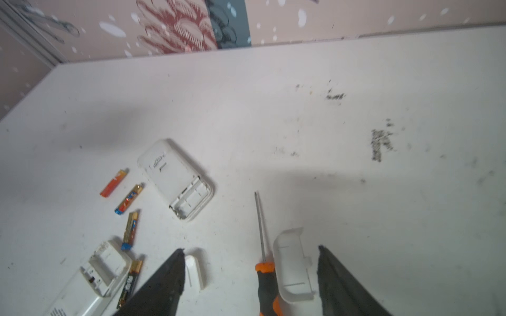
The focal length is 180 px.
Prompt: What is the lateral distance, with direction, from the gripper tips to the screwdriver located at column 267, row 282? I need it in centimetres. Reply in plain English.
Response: The lateral move that lines the hand up with the screwdriver located at column 267, row 282 is 1.6 centimetres to the right.

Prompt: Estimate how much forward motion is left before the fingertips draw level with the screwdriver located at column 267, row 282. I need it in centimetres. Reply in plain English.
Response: Moving straight along its axis, the tool tip reaches the level of the screwdriver located at column 267, row 282 after 3.8 centimetres.

